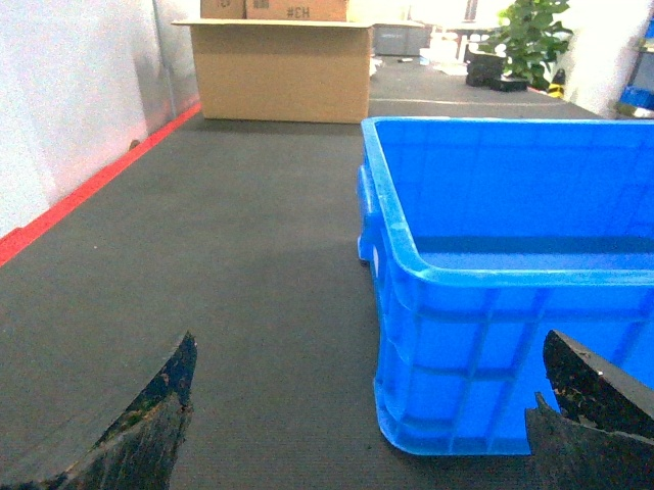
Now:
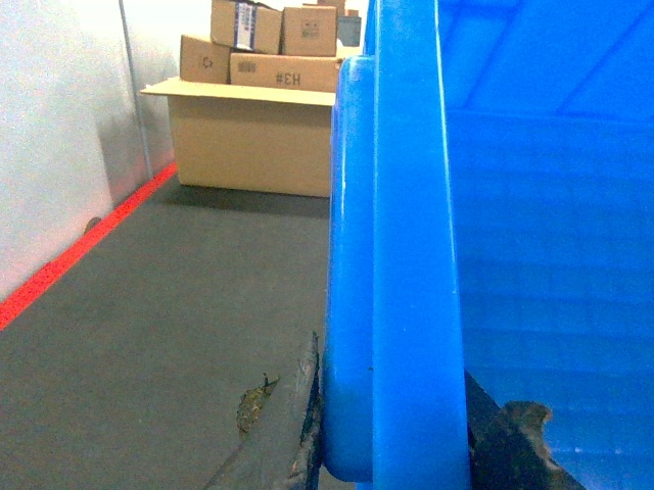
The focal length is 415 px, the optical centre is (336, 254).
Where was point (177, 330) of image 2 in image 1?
[227, 197]
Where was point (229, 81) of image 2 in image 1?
[245, 17]
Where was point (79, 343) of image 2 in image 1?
[150, 205]
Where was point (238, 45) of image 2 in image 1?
out of view
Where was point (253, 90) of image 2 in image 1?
[269, 20]
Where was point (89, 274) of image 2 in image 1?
[144, 170]
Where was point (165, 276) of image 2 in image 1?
[207, 170]
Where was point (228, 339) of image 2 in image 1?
[270, 200]
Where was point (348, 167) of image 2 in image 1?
moved
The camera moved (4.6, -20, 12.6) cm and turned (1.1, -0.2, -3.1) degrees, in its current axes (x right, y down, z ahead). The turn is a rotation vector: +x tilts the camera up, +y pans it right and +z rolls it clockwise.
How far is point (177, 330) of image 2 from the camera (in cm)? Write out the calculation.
Match in image 1: (227, 197)
Lens distortion: small
Without the rotation = (227, 197) rotated by (-1.1, 0.2, 3.1) degrees = (232, 199)
Disparity in y = 199 - 330 = -131 px
Pixels from centre = 199 - 254 = -55 px
Depth = (focal length * move down - pixels from centre * move ahead) / disparity = (415 * (-20) - (-55) * 12.6) / (-131) = (-8300 - (-693)) / (-131) = -7607 / (-131) = 58.1 cm
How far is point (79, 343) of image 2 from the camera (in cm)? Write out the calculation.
Match in image 1: (150, 205)
Lens distortion: small
Without the rotation = (150, 205) rotated by (-1.1, 0.2, 3.1) degrees = (155, 203)
Disparity in y = 203 - 343 = -140 px
Pixels from centre = 203 - 254 = -51 px
Depth = (focal length * move down - pixels from centre * move ahead) / disparity = (415 * (-20) - (-51) * 12.6) / (-140) = (-8300 - (-642.6)) / (-140) = -7657.4 / (-140) = 54.7 cm
